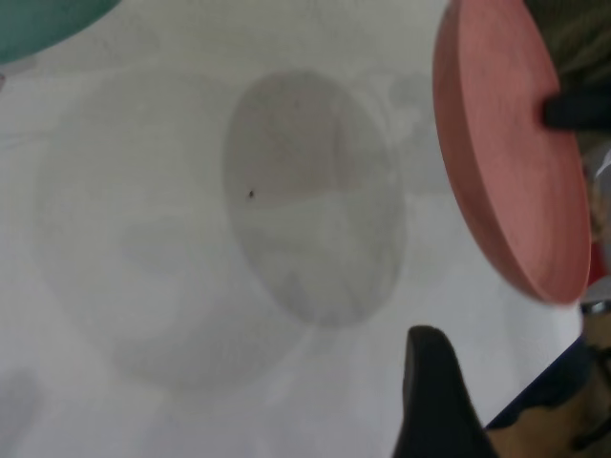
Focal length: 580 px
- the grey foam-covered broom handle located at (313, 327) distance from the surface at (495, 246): No grey foam-covered broom handle in this image.
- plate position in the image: (506, 161)
